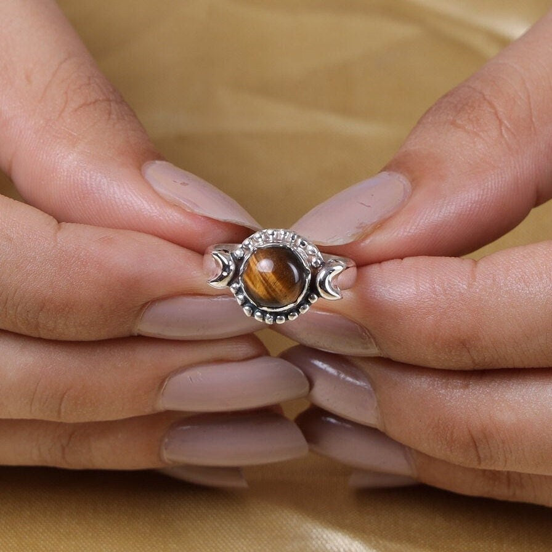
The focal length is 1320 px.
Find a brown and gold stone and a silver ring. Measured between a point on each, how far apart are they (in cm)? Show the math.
Brown and gold stone: at (273, 277), depth: about 18.5 cm
Silver ring: at (278, 274), depth: about 18.5 cm
Offset across the image: about 0.1 cm
Depth offset = 18.5 - 18.5 = 0.0 cm
Straight-line distance = sqrt(offset across the image^2 + depth offset^2) = sqrt(0.1^2 + 0.0^2) = 0.1 cm
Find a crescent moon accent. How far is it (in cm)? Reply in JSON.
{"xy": [223, 268], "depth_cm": 18.7}
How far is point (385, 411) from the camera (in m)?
0.21
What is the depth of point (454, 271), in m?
0.19
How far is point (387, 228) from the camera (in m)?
0.20
